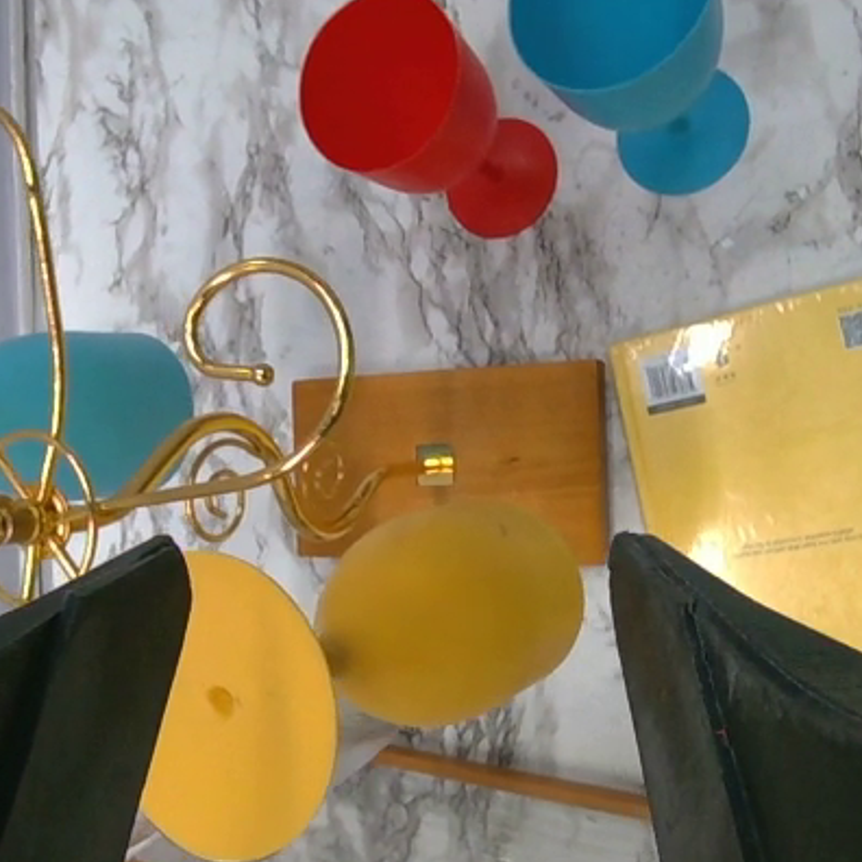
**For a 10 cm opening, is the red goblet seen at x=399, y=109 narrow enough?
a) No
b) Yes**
b)

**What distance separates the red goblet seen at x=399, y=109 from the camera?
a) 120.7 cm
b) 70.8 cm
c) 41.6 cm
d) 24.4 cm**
c)

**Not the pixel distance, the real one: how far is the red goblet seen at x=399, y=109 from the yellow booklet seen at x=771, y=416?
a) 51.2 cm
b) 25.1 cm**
b)

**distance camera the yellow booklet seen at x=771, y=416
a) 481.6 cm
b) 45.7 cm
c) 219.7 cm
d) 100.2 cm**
b)

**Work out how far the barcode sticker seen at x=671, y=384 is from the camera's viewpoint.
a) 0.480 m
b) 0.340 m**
a)

